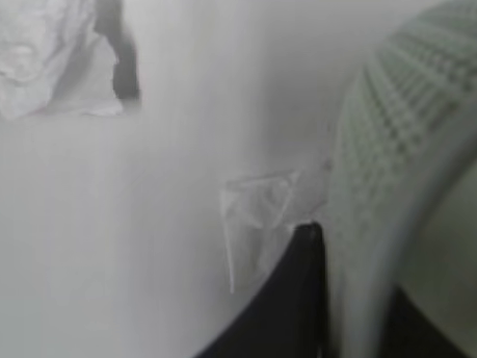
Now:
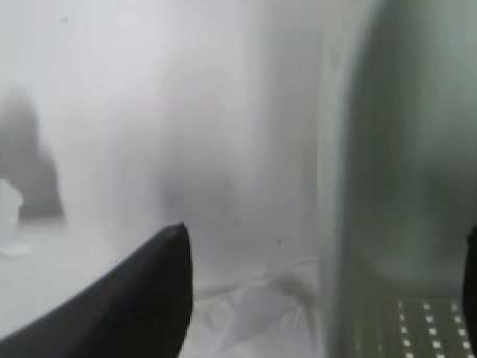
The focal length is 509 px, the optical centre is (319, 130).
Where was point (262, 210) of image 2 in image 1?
[315, 97]
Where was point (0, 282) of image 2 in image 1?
[78, 161]
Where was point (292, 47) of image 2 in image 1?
out of view
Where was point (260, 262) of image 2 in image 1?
[312, 148]
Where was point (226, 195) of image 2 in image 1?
[284, 80]
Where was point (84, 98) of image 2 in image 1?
out of view
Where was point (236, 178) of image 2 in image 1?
[293, 64]
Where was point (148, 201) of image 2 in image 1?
[215, 84]
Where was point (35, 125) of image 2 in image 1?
[121, 7]
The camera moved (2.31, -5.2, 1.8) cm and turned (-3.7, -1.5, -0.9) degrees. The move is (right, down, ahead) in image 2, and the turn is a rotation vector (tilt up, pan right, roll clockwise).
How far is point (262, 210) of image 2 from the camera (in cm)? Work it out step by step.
Match in image 1: (315, 97)
Lens distortion: small
Corrected for the turn = (315, 97) rotated by (3.7, 1.5, 0.9) degrees = (329, 64)
Parallax in y = 64 − 210 = -146 px
Pixels from centre = 64 − 130 = -66 px
Depth = (focal length × move down − pixels from centre × move ahead) ÷ parallax = (509 × (-5.2) − (-66) × 1.8) ÷ (-146) = (-2646.8 − (-118.8)) ÷ (-146) = -2528 ÷ (-146) = 17.3 cm
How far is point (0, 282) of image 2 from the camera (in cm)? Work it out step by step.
Match in image 1: (78, 161)
Lens distortion: small
Corrected for the turn = (78, 161) rotated by (3.7, 1.5, 0.9) degrees = (94, 124)
Parallax in y = 124 − 282 = -158 px
Pixels from centre = 124 − 130 = -6 px
Depth = (focal length × move down − pixels from centre × move ahead) ÷ parallax = (509 × (-5.2) − (-6) × 1.8) ÷ (-158) = (-2646.8 − (-10.8)) ÷ (-158) = -2636 ÷ (-158) = 16.7 cm
